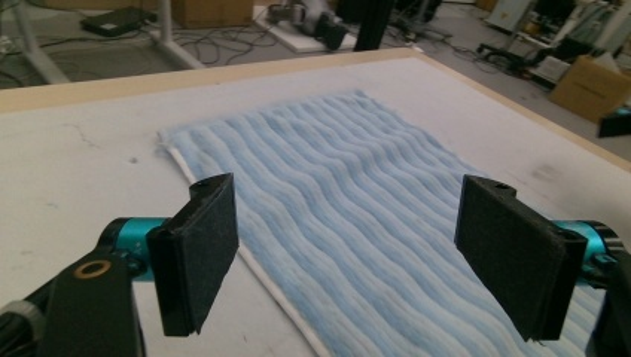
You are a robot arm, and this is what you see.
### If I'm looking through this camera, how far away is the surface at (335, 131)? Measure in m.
0.339

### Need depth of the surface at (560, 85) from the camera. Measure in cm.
255.4

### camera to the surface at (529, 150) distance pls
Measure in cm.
41.6

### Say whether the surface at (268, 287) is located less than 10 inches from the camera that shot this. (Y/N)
Y

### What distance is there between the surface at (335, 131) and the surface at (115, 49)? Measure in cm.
179.5

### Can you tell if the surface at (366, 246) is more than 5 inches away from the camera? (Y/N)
Y

